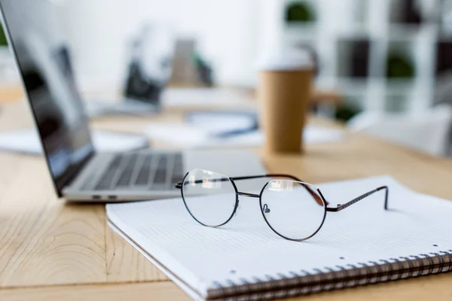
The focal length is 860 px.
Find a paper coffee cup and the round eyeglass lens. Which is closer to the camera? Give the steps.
Paper coffee cup: at (285, 98), depth ≈ 111.4 cm
Round eyeglass lens: at (292, 208), depth ≈ 79.0 cm
Compare the depths: 79.0 < 111.4
Answer: round eyeglass lens
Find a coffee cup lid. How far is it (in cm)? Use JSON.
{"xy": [286, 59], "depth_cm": 110.4}
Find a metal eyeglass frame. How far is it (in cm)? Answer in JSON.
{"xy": [305, 184], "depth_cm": 78.8}
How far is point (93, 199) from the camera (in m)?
0.857
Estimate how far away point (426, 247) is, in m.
0.698
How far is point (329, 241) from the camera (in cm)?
71.2
